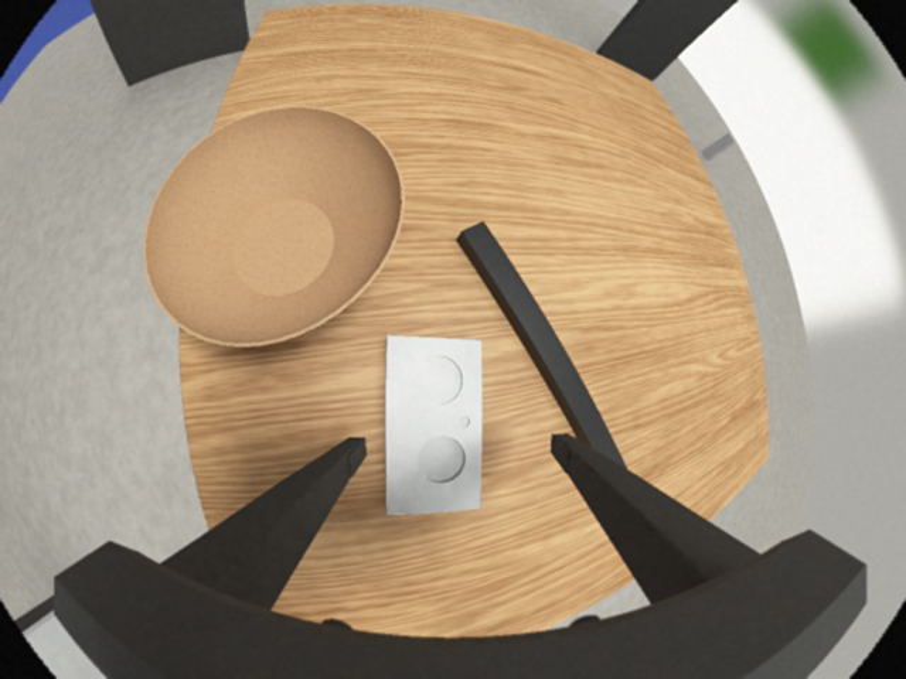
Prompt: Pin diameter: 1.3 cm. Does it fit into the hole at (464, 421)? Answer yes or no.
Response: no

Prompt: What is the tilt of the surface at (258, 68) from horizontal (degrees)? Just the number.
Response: 0

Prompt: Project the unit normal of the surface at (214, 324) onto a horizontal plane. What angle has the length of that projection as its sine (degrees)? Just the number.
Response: 59

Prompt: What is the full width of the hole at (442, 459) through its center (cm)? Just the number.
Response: 3.1

